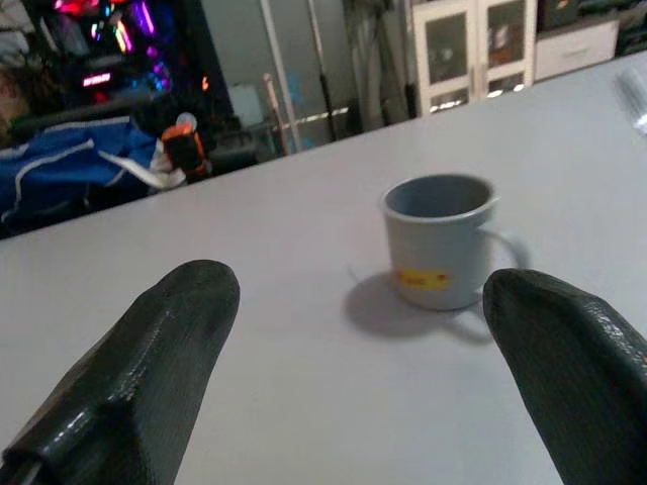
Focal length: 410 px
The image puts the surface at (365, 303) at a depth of 32.5 cm.
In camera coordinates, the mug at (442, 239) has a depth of 25.6 cm.
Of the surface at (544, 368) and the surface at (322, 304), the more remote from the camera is the surface at (322, 304).
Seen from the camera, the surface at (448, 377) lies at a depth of 25.0 cm.
